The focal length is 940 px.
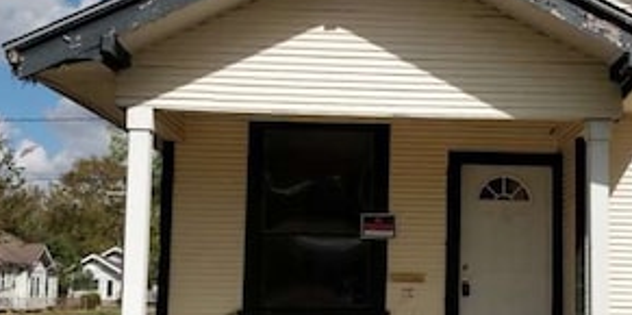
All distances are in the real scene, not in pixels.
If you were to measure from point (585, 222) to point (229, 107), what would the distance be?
3211 millimetres

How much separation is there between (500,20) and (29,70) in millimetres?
3739

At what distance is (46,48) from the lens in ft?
24.8

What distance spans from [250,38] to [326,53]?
638 millimetres

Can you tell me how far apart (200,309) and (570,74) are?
428 centimetres

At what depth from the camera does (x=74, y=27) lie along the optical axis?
296 inches

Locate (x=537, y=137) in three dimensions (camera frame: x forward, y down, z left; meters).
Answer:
(9.60, -0.21, -2.29)

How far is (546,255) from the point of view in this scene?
9.42m

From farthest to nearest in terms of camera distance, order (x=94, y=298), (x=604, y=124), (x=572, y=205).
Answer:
(x=94, y=298) > (x=572, y=205) > (x=604, y=124)

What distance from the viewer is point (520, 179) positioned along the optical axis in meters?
9.61

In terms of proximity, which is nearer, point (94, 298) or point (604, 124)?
point (604, 124)

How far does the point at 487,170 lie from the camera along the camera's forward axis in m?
9.60

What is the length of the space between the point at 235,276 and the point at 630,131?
4.17m

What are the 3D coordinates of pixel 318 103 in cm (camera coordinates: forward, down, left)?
(791, -45, -3)

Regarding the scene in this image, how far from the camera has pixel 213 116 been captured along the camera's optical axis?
9693 mm

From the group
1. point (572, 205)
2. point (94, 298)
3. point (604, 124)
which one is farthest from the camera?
point (94, 298)

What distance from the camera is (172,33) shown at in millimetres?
8049

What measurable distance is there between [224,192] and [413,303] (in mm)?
2183

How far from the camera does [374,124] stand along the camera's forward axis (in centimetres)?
962

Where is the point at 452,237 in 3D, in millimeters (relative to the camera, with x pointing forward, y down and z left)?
(9465, 813, -1378)

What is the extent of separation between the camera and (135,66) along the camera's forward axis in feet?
26.4

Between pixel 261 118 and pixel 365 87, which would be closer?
pixel 365 87
